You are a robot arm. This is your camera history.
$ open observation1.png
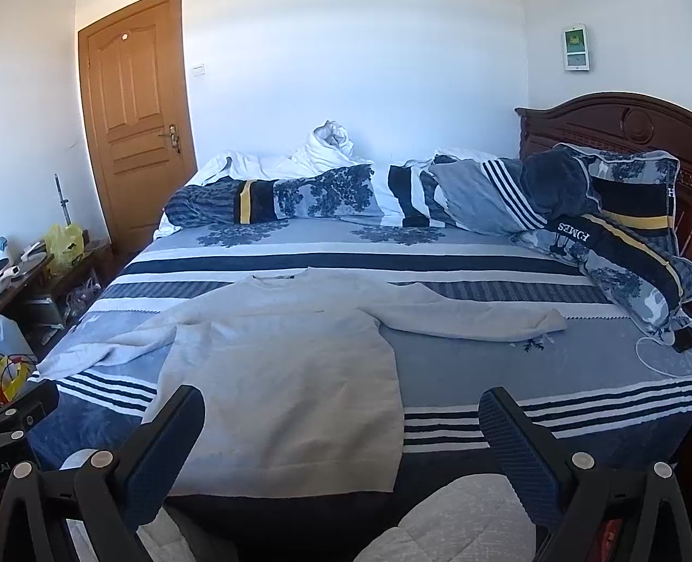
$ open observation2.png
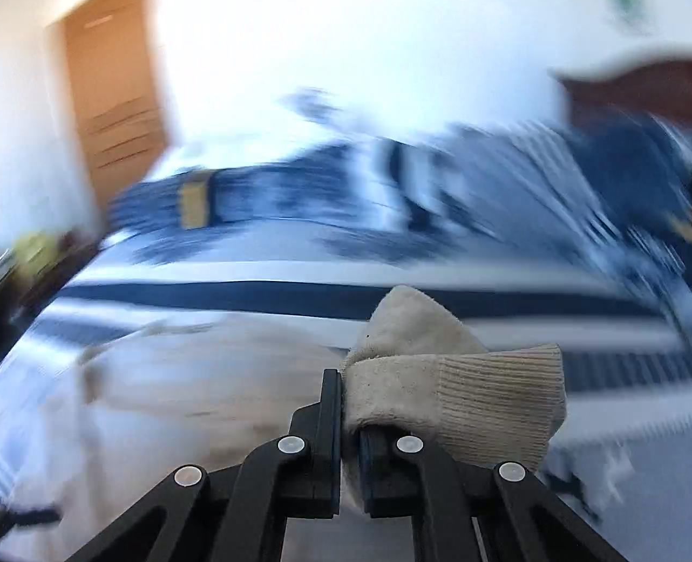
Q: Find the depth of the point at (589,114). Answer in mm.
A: 1183 mm
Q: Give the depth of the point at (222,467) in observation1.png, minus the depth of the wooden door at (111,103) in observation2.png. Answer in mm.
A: -1210 mm
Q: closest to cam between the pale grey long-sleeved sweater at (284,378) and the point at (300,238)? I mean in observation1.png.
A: The pale grey long-sleeved sweater at (284,378)
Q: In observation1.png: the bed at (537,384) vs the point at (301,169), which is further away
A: The point at (301,169)
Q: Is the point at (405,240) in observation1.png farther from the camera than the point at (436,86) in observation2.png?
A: No
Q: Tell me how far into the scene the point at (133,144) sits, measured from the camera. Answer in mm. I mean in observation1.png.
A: 2029 mm
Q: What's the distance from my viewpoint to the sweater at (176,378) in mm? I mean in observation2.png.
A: 446 mm
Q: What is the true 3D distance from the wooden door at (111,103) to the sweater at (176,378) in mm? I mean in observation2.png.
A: 2280 mm
